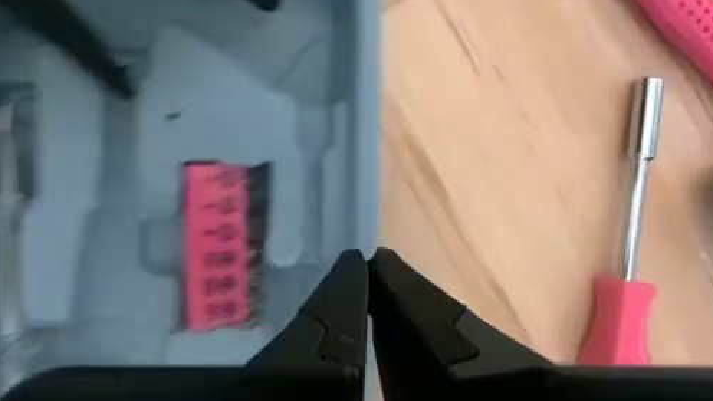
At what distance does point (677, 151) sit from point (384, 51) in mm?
133

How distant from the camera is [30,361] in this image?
0.14 metres

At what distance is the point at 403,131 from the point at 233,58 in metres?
0.07

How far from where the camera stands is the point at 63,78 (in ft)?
0.46

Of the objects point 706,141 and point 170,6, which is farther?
point 706,141

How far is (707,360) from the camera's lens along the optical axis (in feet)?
0.70

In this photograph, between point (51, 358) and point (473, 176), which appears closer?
point (51, 358)

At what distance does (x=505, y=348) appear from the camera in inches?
2.52

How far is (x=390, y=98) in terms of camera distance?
167 mm

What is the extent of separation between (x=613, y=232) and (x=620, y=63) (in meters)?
0.07

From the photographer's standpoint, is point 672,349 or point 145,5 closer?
point 145,5

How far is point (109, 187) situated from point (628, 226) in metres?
0.20

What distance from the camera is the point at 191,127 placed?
0.499ft

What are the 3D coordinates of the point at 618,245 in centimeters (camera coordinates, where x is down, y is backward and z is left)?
(1.8, -19.7, -10.6)

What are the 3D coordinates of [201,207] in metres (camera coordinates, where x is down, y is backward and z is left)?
(0.002, -0.153, 0.052)

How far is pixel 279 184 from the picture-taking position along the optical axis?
6.30 inches

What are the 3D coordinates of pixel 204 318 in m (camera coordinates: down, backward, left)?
(0.039, -0.153, 0.051)

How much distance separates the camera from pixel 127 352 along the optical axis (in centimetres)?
14.8

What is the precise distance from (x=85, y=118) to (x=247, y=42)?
5.9 cm

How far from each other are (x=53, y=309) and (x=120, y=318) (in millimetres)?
21

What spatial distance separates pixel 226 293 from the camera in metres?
0.15
